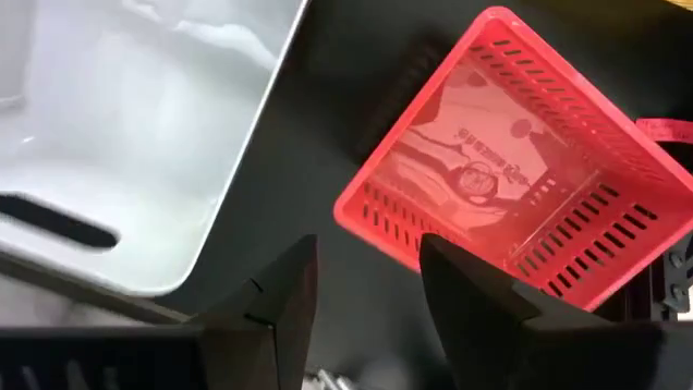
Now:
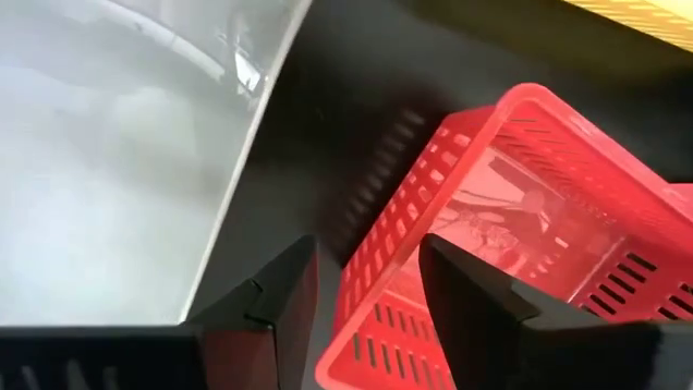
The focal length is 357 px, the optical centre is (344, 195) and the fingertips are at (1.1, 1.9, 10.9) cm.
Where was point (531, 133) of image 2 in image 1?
[510, 55]
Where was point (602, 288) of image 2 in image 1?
[574, 211]
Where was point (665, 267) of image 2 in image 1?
[627, 194]
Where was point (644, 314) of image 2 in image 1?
[602, 229]
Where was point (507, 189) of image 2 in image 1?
[495, 114]
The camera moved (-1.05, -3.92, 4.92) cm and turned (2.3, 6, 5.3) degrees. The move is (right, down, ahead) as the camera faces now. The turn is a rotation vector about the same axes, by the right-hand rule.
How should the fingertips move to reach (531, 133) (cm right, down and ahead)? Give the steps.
Match in image 1: (510, 55)
Lens distortion: small
Without the rotation = (510, 55) rotated by (-2.3, -6, -5.3) degrees = (452, 64)
Shift in x = 452 - 531 = -79 px
Pixels from centre = 452 - 344 = 108 px
Depth = (focal length · move right - pixels from centre · move ahead) / shift = (357 · (-1.05) - 108 · 4.92) / (-79) = (-374.85 - 531.36) / (-79) = -906.21 / (-79) = 11.5 cm
Right of the camera = (x - centre x) · depth / focal length = (531 - 344) · 11.5 / 357 = 6.0 cm
Down from the camera = (y - centre y) · depth / focal length = (133 - 195) · 11.5 / 357 = -2.0 cm
From the fingertips = (right, down, depth) - fingertips = (6.0, -2.0, 11.5) - (1.1, 1.9, 10.9) = (4.9, -3.9, 0.6) cm
If I closed now, would that point be between the fingertips? no
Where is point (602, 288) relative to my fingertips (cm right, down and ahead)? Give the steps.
Match in image 1: (574, 211)
Lens distortion: small
Without the rotation = (574, 211) rotated by (-2.3, -6, -5.3) degrees = (526, 206)
Shift in y = 206 - 288 = -82 px
Pixels from centre = 206 - 195 = 11 px
Depth = (focal length · move down - pixels from centre · move ahead) / shift = (357 · (-3.92) - 11 · 4.92) / (-82) = (-1399.44 - 54.12) / (-82) = -1453.56 / (-82) = 17.7 cm
Right of the camera = (x - centre x) · depth / focal length = (602 - 344) · 17.7 / 357 = 12.8 cm
Down from the camera = (y - centre y) · depth / focal length = (288 - 195) · 17.7 / 357 = 4.6 cm
From the fingertips = (right, down, depth) - fingertips = (12.8, 4.6, 17.7) - (1.1, 1.9, 10.9) = (11.7, 2.7, 6.8) cm
If I closed now, would that point be between the fingertips? no
